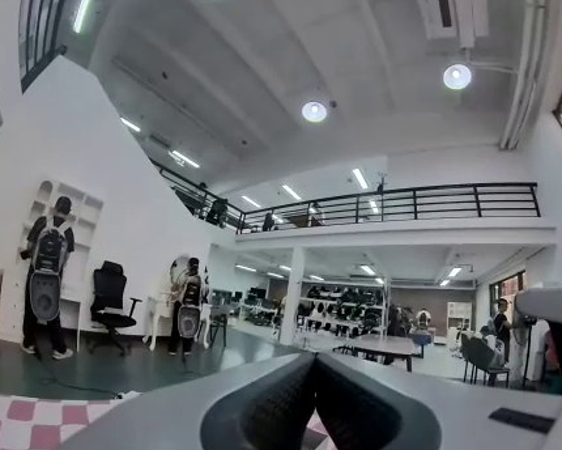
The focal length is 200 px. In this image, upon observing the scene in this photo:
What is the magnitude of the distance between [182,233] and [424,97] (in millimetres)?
5489

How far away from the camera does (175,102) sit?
4.770 metres

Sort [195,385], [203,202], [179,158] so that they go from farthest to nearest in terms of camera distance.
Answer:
[179,158], [203,202], [195,385]

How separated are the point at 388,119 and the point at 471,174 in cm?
223.1

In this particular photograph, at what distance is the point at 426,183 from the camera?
3.534 m

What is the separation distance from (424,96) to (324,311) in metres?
5.168

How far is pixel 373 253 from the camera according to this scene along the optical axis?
4142 mm

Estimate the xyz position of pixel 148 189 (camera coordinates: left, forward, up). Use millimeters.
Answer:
(2067, 2912, 602)

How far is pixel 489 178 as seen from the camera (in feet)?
8.922

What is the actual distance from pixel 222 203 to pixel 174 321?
3.551m

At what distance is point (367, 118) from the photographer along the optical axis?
425.8cm

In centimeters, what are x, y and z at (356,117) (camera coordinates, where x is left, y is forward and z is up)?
(-169.9, 433.1, 263.9)

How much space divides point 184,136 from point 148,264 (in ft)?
14.516

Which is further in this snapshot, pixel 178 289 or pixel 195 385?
pixel 178 289

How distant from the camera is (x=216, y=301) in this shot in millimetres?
5110

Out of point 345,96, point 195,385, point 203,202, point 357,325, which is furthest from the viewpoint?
point 203,202

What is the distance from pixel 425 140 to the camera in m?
3.619

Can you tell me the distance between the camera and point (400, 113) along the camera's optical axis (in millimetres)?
3843

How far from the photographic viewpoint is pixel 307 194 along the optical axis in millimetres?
6392

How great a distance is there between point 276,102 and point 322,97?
3.582 ft

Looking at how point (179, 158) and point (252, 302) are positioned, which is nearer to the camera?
point (252, 302)

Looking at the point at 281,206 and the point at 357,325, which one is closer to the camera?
the point at 357,325

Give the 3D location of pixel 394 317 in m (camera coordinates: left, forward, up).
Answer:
(-2.187, 3.186, -1.773)
